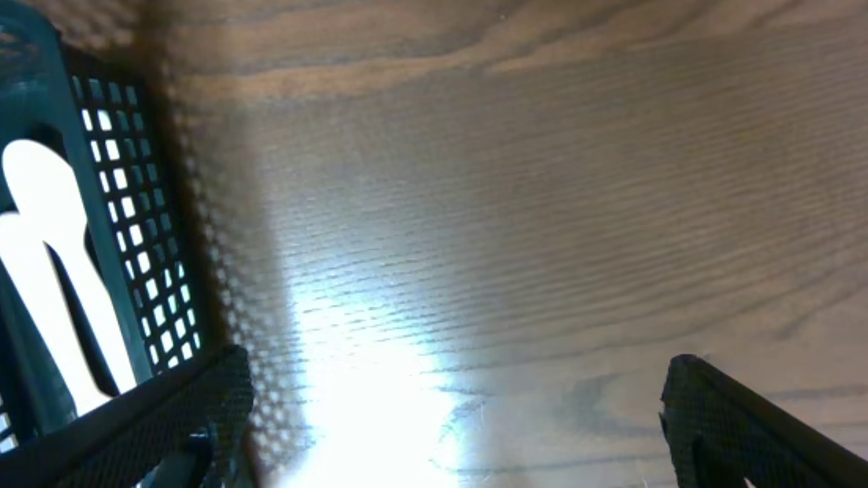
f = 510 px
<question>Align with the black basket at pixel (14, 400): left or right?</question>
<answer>left</answer>
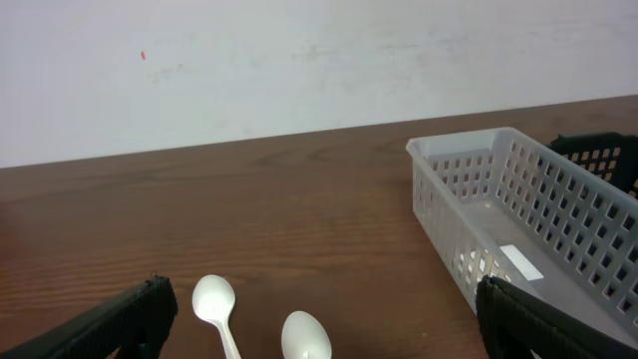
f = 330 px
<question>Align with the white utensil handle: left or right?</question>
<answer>left</answer>
